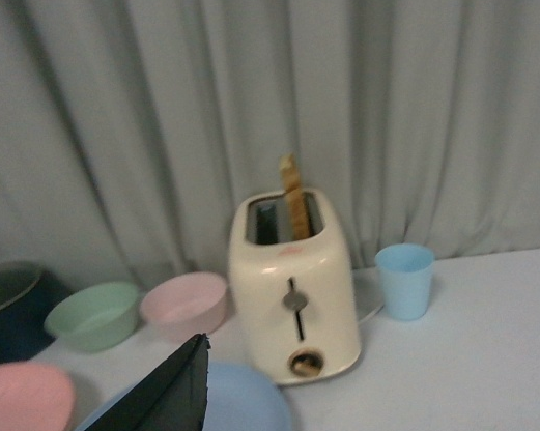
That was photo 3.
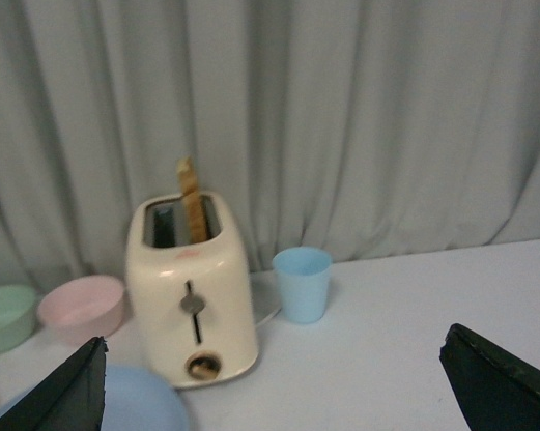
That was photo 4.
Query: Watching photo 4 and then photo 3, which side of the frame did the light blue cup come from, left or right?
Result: left
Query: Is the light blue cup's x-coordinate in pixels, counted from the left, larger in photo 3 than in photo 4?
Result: yes
